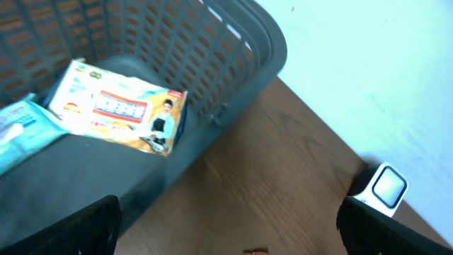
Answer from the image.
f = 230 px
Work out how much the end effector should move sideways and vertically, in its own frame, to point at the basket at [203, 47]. left: 3.8 cm and up: 2.8 cm
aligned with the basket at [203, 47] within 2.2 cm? no
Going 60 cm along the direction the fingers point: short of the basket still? no
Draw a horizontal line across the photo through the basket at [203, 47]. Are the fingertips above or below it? below
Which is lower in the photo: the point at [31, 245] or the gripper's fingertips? the point at [31, 245]
